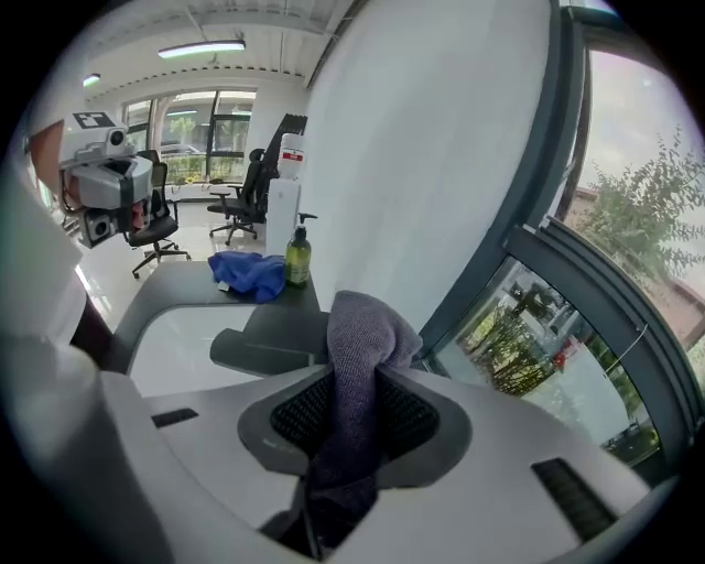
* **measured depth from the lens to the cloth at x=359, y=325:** 10.9 centimeters
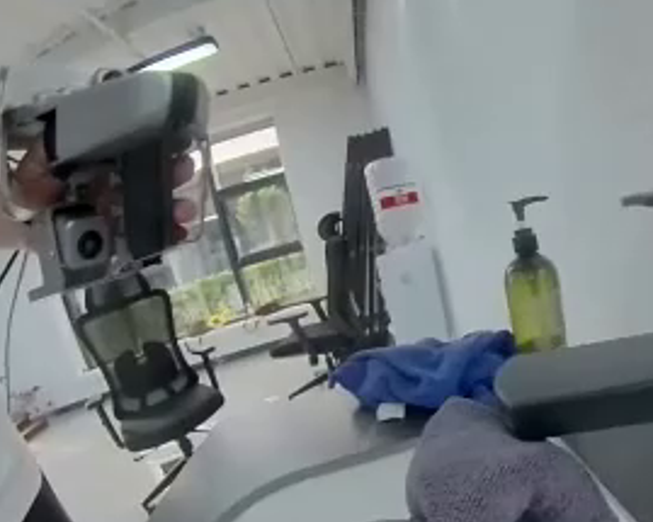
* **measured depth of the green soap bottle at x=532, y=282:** 33.1 centimeters
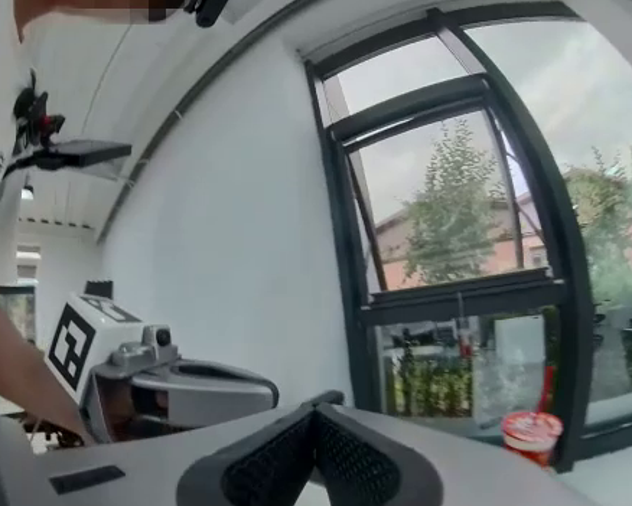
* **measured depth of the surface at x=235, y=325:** 73.4 centimeters
